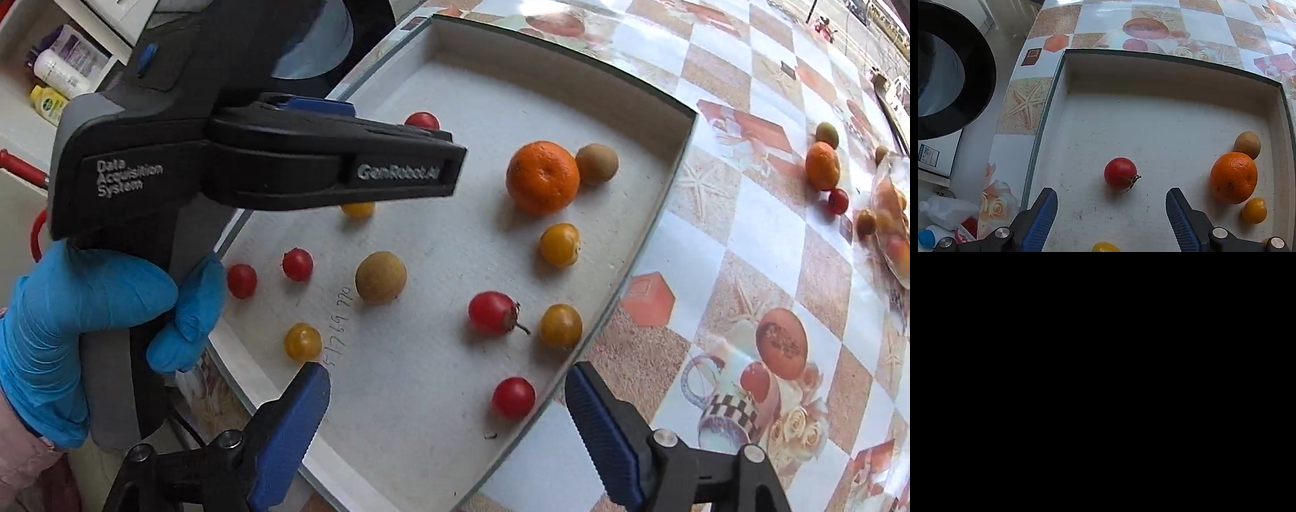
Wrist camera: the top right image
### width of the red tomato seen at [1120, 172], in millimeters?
23 mm

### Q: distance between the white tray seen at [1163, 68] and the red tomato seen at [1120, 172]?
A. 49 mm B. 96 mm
B

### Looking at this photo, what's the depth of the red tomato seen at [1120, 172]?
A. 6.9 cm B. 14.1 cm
B

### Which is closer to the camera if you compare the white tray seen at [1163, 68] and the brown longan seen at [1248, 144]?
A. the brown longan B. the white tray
A

